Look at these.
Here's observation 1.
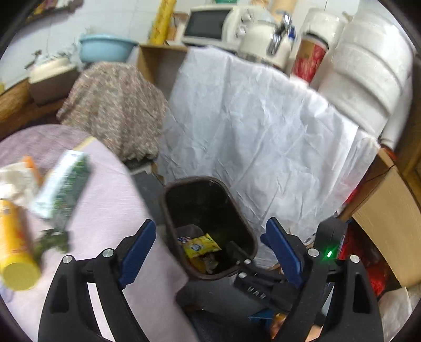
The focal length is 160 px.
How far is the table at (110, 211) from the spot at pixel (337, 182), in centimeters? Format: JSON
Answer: {"answer_cm": 45.8}
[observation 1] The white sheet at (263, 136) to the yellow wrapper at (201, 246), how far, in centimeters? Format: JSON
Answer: {"answer_cm": 43.9}
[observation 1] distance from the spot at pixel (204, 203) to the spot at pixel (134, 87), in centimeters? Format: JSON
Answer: {"answer_cm": 63.2}
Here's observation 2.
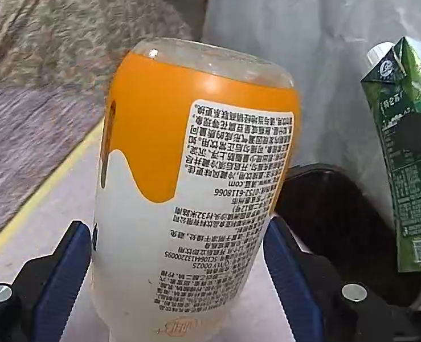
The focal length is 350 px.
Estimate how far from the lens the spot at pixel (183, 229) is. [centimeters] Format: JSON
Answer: {"answer_cm": 9.3}
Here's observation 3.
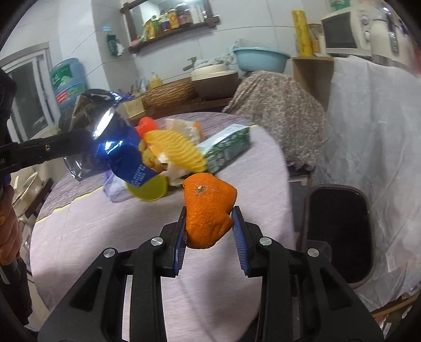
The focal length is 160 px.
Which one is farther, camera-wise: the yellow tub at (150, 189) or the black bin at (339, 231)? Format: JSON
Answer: {"answer": "black bin"}
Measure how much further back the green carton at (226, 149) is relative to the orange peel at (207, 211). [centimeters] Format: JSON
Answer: {"answer_cm": 17.6}
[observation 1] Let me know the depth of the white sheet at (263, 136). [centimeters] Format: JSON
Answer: {"answer_cm": 40.9}
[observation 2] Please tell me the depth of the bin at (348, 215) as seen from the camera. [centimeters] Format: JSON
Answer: {"answer_cm": 57.7}
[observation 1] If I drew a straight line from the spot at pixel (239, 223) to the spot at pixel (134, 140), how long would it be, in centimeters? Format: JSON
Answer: {"answer_cm": 71.2}
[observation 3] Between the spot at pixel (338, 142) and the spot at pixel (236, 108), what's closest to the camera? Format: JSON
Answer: {"answer": "spot at pixel (338, 142)"}
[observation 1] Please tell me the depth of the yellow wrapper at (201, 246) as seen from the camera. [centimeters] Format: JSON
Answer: {"answer_cm": 57.0}
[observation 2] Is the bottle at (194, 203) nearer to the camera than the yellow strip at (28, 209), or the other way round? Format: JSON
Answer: {"answer": "bottle"}
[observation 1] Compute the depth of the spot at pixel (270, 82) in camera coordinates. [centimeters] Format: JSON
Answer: {"answer_cm": 36.6}
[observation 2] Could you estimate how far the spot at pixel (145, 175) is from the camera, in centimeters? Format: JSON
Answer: {"answer_cm": 8.8}
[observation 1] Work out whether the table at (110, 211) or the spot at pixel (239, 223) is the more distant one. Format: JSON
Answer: {"answer": "spot at pixel (239, 223)"}
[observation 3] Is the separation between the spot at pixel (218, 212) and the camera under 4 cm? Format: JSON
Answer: {"answer": false}
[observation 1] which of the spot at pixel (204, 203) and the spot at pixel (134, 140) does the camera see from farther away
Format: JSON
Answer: {"answer": "spot at pixel (134, 140)"}
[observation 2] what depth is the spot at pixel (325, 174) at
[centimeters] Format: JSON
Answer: {"answer_cm": 57.8}
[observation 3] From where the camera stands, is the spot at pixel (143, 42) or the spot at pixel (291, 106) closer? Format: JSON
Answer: {"answer": "spot at pixel (291, 106)"}
